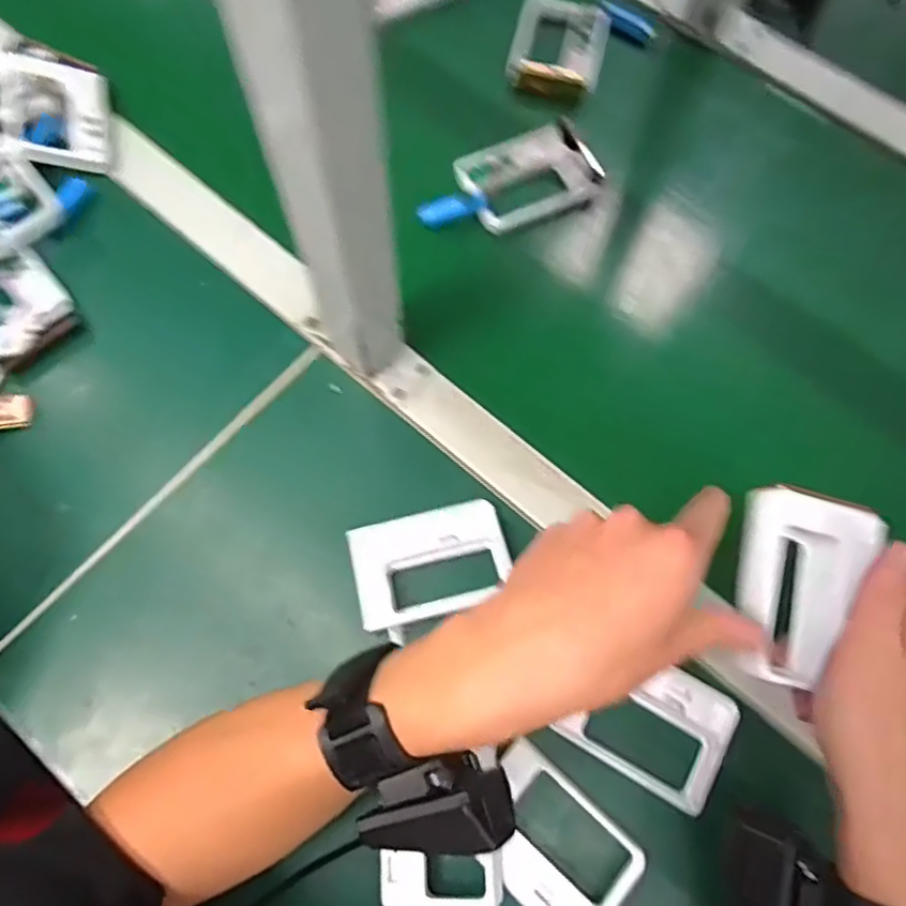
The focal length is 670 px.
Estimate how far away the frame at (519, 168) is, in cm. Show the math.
Edge pixels: (419, 221), (593, 153)
True span ≈ 14.7 cm
Span in the image = sqrt((593 - 419)^2 + (221 - 153)^2) = 187 px
Depth = focal length * true span / span in the image = 670 * 14.7 / 187 = 52.7 cm
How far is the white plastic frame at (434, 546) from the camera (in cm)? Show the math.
Edge pixels: (355, 590), (509, 552)
True span ≈ 9.8 cm
Span in the image = sqrt((509 - 355)^2 + (590 - 552)^2) = 159 px
Depth = focal length * true span / span in the image = 670 * 9.8 / 159 = 41.3 cm
